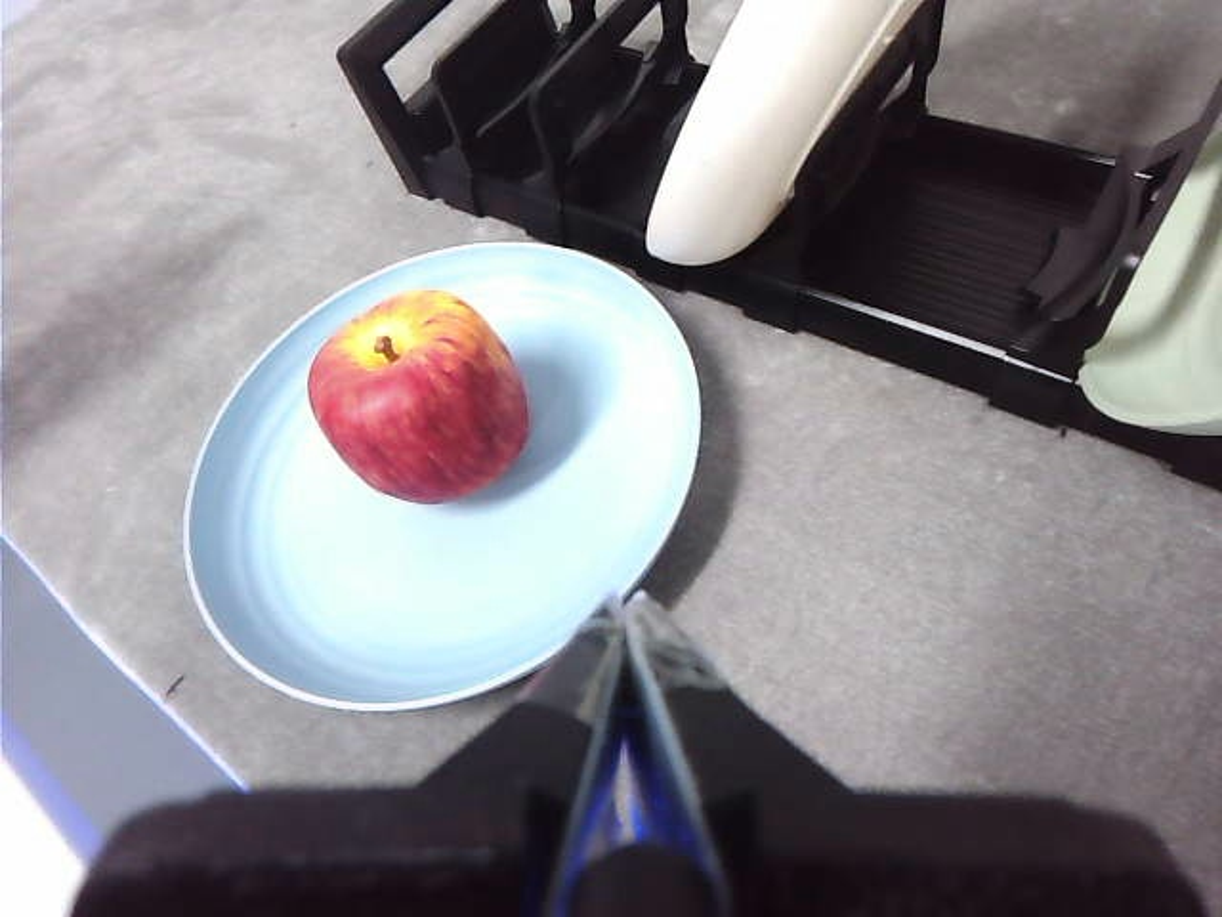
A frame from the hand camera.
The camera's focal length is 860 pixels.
If I drew a straight line from the apple at column 417, row 396 to the blue plate at column 575, row 518, how long would it be?
A: 5 cm
B: 7 cm
C: 10 cm
D: 4 cm
Answer: B
How far off is the plate rack at column 955, row 230 from the tabletop at column 917, row 554?
A: 8 cm
B: 25 cm
C: 14 cm
D: 4 cm
Answer: C
From this photo, how wide is the apple at column 417, row 396?
A: 7 cm
B: 4 cm
Answer: A
What's nearer the camera in this picture, the tabletop at column 917, row 554 or the plate rack at column 955, row 230?
A: the tabletop
B: the plate rack
Answer: A
